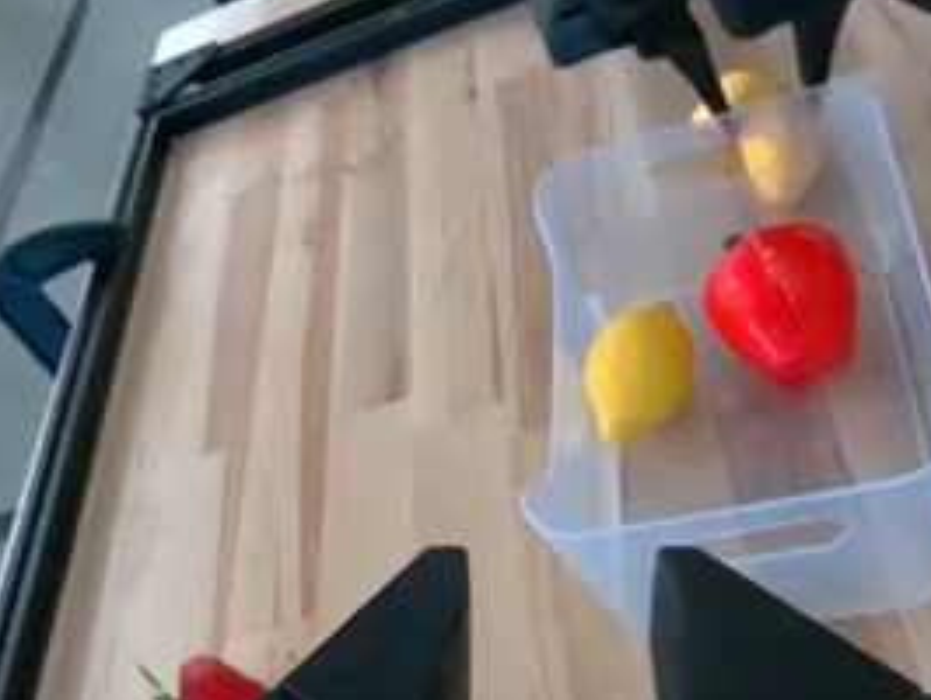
Would the left arm have the shorter reach to the glossy red fruit seen at (782,299), if arms stood at the photo's left and right edges?
no
For the quickest grab of the lemon, should the gripper parked at the right or left edge of the picture be used?
right
Sweeping your eyes across the image from left to right, which do you reach first, the lemon or the glossy red fruit seen at (782,299)?
the lemon
